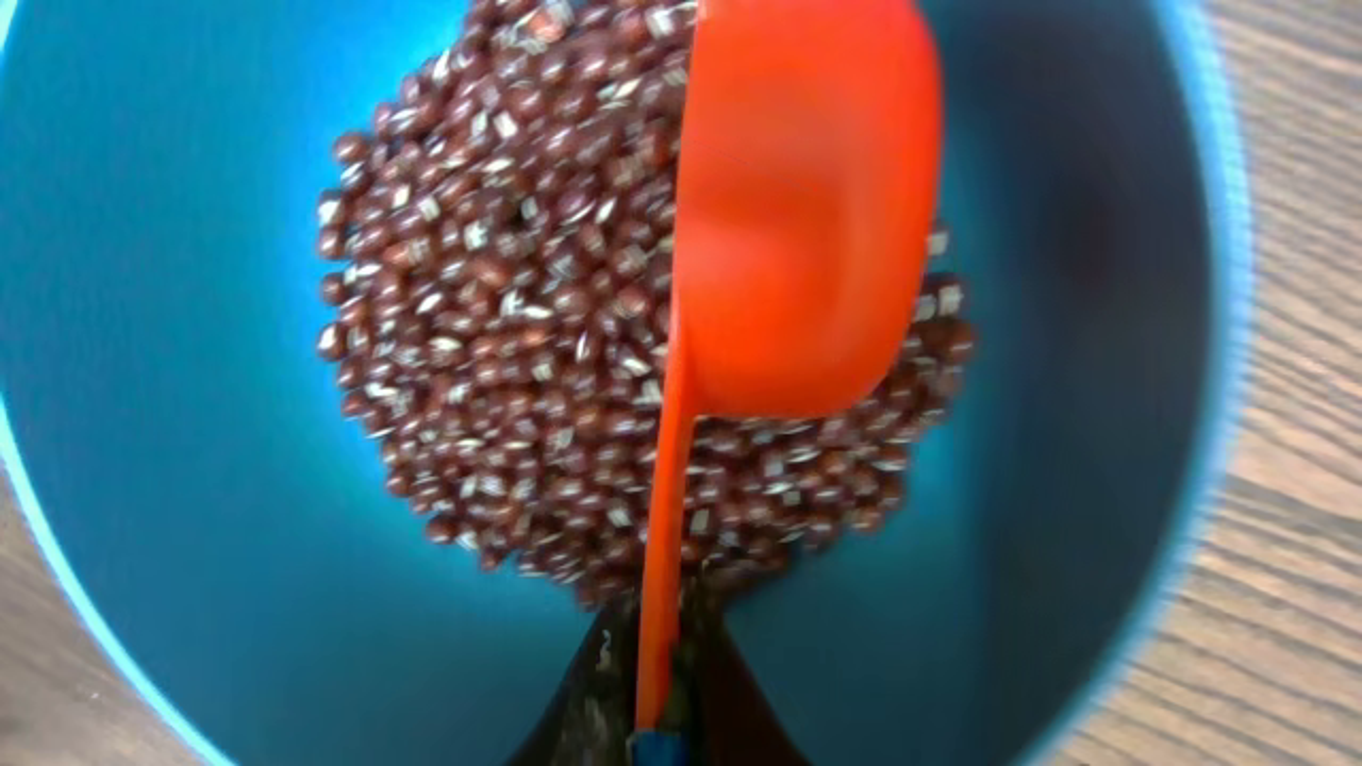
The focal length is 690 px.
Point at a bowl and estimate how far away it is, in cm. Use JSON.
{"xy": [320, 641], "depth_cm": 12.9}
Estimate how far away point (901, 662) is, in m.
0.114
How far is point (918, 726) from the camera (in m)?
0.102
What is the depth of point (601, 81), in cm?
12.9
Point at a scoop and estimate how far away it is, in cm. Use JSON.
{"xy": [811, 135], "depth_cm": 8.7}
